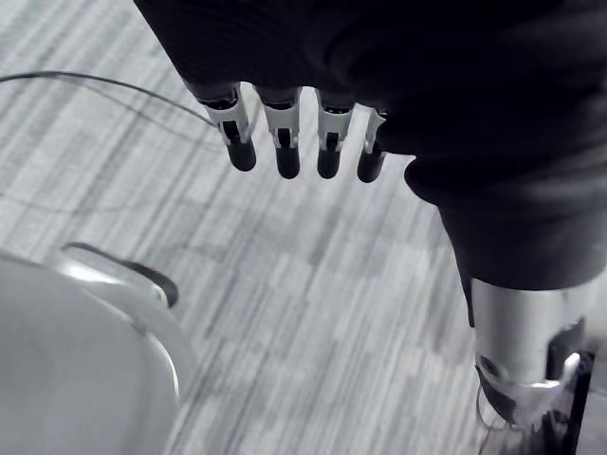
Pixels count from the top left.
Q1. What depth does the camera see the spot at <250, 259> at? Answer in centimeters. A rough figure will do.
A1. 65

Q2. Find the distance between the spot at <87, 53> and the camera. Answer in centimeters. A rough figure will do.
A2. 58

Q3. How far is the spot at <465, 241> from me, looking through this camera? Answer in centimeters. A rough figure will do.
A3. 9

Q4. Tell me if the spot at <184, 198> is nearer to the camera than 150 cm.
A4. Yes

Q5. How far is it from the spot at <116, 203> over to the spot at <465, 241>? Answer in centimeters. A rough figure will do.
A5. 64

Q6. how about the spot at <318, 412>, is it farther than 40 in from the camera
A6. No

